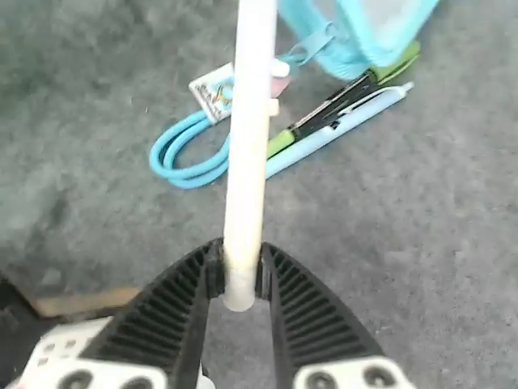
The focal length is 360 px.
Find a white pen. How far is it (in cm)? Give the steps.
Location: (251, 121)
Endpoints: (229, 154), (266, 156)
Apparent size = sqrt((266 - 229)**2 + (156 - 154)**2) = 37 px
Physical size ~ 1.2 cm
Depth = focal length * physical size / apparent size = 360 * 1.2 / 37 = 11.7 cm
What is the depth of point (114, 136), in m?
0.222
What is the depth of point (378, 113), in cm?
26.4
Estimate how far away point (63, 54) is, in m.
0.214
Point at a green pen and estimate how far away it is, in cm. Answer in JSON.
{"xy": [340, 97], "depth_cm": 24.7}
